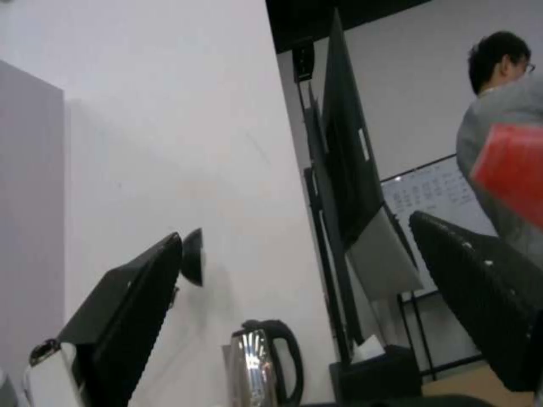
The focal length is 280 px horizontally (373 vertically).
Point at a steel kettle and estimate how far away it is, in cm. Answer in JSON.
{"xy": [255, 372], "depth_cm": 69.6}
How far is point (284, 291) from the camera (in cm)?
85.7
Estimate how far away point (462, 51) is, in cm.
335.0
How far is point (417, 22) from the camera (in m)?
3.55
